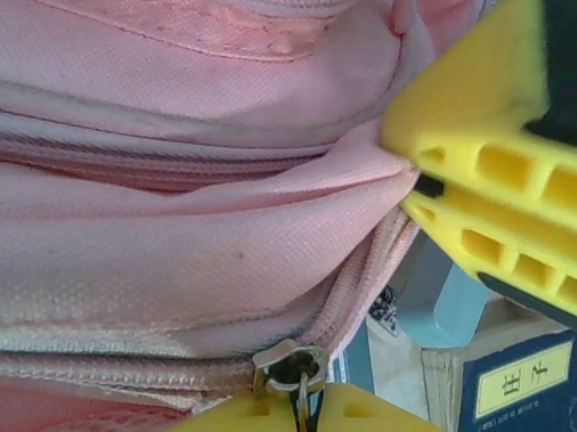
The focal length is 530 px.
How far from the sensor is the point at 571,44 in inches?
3.48

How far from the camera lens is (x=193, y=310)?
3.56 inches

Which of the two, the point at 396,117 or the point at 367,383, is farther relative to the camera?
the point at 367,383

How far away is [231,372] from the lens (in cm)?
9.1

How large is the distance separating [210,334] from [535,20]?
81 mm

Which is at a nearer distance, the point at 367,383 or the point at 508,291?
the point at 508,291

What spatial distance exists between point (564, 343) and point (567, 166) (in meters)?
0.319

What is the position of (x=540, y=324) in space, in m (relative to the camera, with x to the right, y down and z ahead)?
(0.172, 0.074, 0.350)

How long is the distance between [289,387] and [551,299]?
6.4 centimetres

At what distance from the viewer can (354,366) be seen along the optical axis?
0.293 m

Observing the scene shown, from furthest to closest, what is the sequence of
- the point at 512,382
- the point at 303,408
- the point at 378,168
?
the point at 512,382
the point at 378,168
the point at 303,408

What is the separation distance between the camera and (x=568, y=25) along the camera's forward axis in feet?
0.299

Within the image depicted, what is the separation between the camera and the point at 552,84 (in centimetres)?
8.4

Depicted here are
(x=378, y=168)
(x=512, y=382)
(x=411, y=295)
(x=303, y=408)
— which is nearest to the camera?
(x=303, y=408)

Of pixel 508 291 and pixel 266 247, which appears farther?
pixel 508 291

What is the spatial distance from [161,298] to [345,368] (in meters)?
0.219

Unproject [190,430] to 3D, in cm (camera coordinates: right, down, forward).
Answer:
(-1.4, 3.0, 7.4)

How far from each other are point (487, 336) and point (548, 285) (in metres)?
0.245

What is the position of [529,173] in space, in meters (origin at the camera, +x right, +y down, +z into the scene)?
(0.042, -0.007, 0.089)

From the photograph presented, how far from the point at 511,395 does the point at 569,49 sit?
0.988ft

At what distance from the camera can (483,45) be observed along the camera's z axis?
0.098 metres

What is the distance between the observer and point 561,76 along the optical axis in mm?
85

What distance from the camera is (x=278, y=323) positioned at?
0.095 metres
